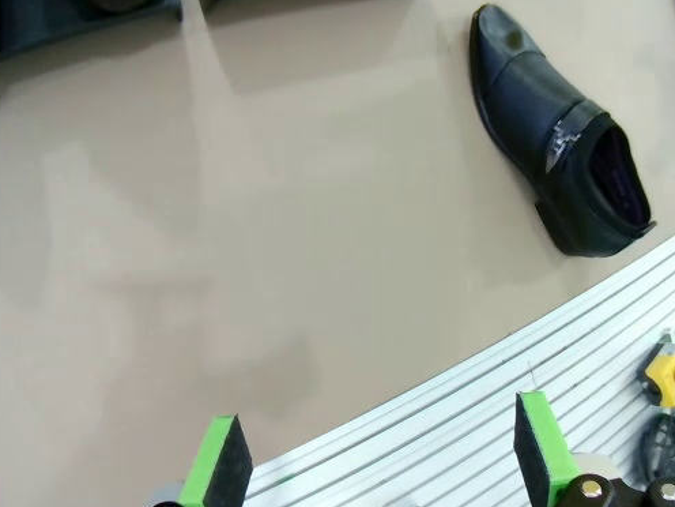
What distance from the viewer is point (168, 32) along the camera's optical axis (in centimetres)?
37.2

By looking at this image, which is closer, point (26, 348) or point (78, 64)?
point (26, 348)

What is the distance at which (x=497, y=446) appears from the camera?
0.591 metres

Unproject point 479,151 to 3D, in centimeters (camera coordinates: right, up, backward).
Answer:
(13.4, 9.8, -45.1)

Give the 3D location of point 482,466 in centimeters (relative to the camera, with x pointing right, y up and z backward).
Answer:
(18.6, -27.7, -58.3)

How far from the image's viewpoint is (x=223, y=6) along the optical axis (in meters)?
0.386

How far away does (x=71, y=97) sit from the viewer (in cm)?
34.6

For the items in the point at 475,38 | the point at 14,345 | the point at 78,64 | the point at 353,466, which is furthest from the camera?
the point at 353,466

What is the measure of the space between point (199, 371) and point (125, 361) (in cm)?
5.8

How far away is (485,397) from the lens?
58.9 centimetres

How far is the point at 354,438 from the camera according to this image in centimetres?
53.7

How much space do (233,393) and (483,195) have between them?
0.284 meters

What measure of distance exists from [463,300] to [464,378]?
191 mm

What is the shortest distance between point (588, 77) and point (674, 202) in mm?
208

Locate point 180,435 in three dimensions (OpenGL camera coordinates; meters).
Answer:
(-0.124, -0.139, -0.353)

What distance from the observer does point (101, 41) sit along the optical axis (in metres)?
0.354

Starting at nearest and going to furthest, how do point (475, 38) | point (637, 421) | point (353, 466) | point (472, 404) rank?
point (475, 38) → point (353, 466) → point (472, 404) → point (637, 421)

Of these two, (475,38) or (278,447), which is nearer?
(278,447)

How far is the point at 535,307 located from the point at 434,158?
0.176 metres

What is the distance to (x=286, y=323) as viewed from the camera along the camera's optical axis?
38.6 cm

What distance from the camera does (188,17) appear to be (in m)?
0.378

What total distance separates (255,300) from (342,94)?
0.620ft

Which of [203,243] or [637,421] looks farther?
[637,421]
